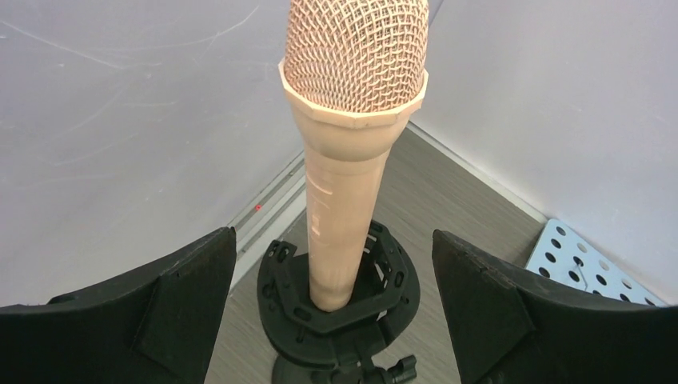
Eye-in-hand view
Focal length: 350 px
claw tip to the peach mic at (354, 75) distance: 75 millimetres
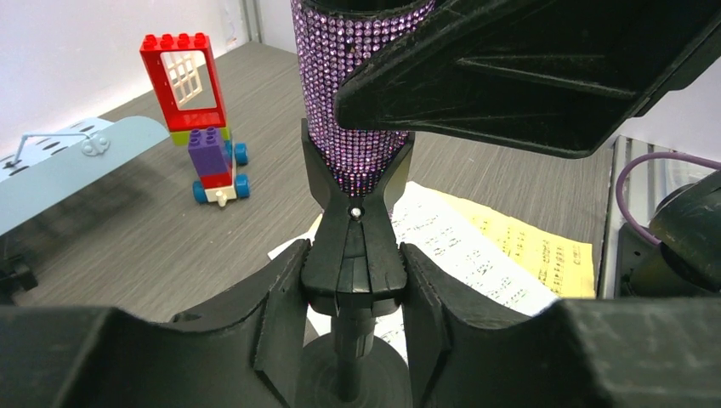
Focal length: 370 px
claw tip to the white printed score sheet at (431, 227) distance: 284 millimetres
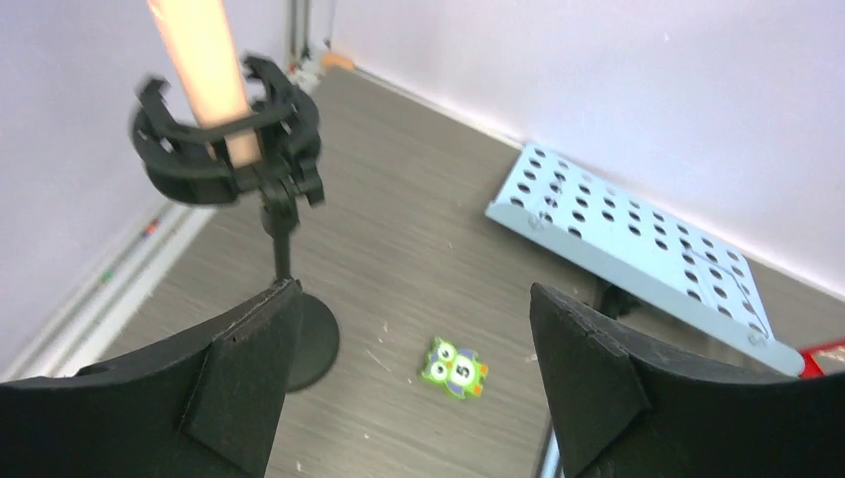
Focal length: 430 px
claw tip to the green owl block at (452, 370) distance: 351 millimetres
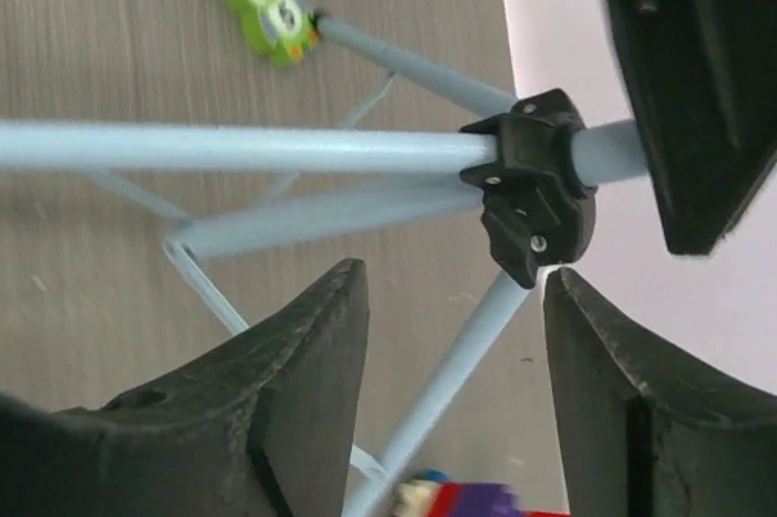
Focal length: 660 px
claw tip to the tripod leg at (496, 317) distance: 107 millimetres
